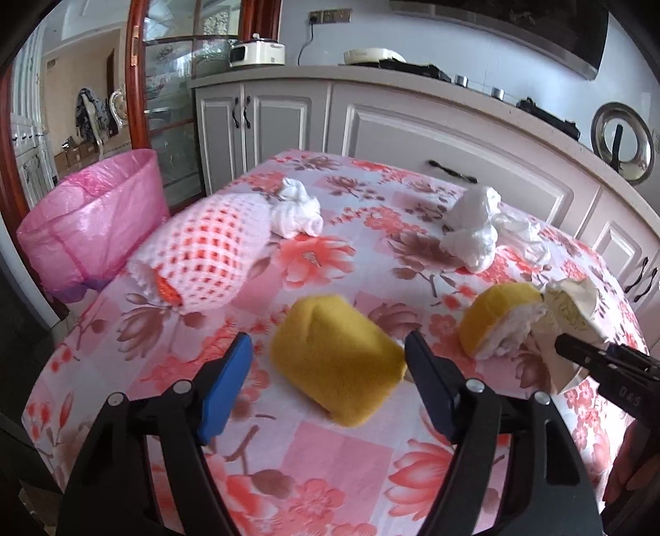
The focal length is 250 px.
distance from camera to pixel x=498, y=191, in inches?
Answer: 19 inches
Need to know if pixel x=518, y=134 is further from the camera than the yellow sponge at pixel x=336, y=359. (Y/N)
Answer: Y
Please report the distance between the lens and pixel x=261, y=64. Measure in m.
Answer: 0.87 meters
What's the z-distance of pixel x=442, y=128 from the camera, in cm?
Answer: 49 centimeters
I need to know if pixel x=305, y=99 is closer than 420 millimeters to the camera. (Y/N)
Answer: N
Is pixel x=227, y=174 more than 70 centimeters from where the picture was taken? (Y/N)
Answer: Y
